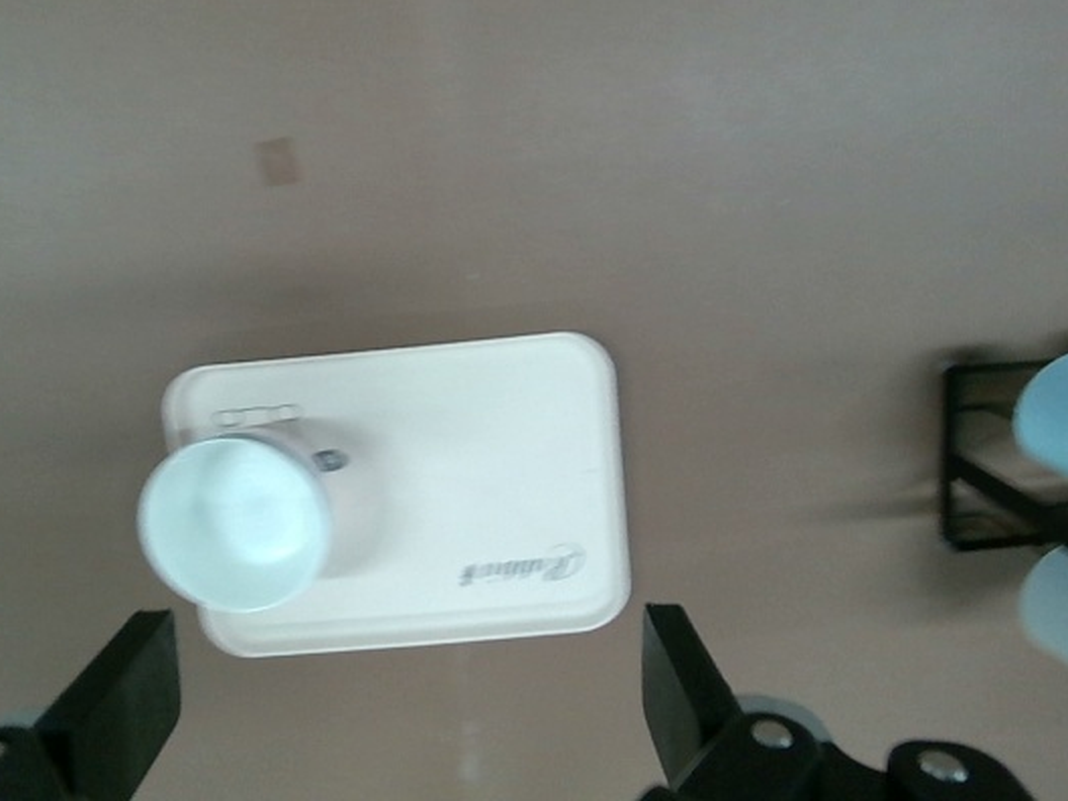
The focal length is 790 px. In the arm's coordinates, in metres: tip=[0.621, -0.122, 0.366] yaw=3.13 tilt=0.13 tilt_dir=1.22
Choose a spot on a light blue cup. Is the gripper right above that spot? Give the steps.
Light blue cup: at (1060, 405)
Spot straight below the gripper: (471, 303)
Gap right in the picture ≈ 0.334 m
Gap up in the picture ≈ -0.045 m
Picture right, in the arm's axes = (cos(yaw), sin(yaw)) = (cos(3.13), sin(3.13)) = (-1.000, 0.012)
Picture up, in the arm's axes = (-sin(yaw), cos(yaw)) = (-0.012, -1.000)
Move = gap right × picture right + gap up × picture up = 0.334 × (-1.000, 0.012) + (-0.045) × (-0.012, -1.000) = (-0.333, 0.049) m
Goal = tip + move = (0.621, -0.122) + (-0.333, 0.049) = (0.288, -0.073) m
Length of the move = √((-0.333)² + 0.049²) = 0.337 m
Lined up (within 0.02 m)? 0.337 ≥ 0.02, so no
